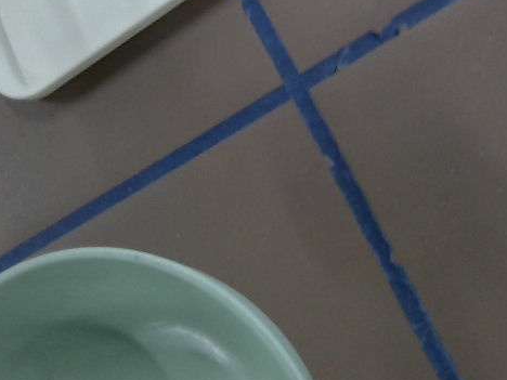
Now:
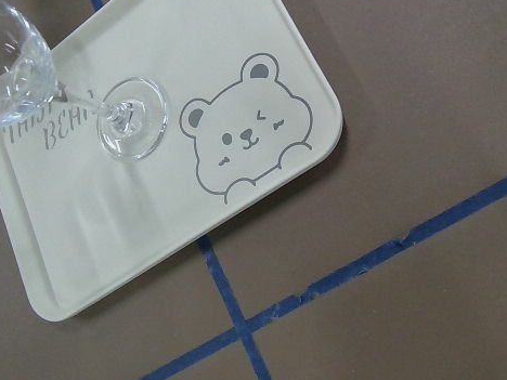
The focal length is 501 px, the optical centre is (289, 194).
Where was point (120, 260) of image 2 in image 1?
[117, 15]
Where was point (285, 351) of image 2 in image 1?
[357, 107]
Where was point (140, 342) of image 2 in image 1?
[147, 120]
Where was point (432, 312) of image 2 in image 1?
out of view
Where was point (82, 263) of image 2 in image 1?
[62, 26]
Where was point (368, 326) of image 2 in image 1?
[480, 60]
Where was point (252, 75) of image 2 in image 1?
out of view
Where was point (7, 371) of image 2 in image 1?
out of view
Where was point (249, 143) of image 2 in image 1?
out of view
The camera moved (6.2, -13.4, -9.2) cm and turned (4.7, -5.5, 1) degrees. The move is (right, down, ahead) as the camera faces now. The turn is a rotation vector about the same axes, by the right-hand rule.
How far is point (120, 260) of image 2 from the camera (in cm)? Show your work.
Same point in image 1: (117, 15)
Lens distortion: small
Without the rotation = (117, 15) rotated by (-4.7, 5.5, -1) degrees = (170, 67)
Parallax in y = 67 - 260 = -193 px
Pixels from centre = 67 - 194 = -127 px
Depth = (focal length · move down - pixels from centre · move ahead) / parallax = (501 · (-13.4) - (-127) · (-9.2)) / (-193) = (-6713.4 - 1168.4) / (-193) = -7881.8 / (-193) = 40.8 cm
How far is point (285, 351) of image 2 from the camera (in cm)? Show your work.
Same point in image 1: (357, 107)
Lens distortion: small
Without the rotation = (357, 107) rotated by (-4.7, 5.5, -1) degrees = (405, 146)
Parallax in y = 146 - 351 = -205 px
Pixels from centre = 146 - 194 = -48 px
Depth = (focal length · move down - pixels from centre · move ahead) / parallax = (501 · (-13.4) - (-48) · (-9.2)) / (-205) = (-6713.4 - 441.6) / (-205) = -7155 / (-205) = 34.9 cm
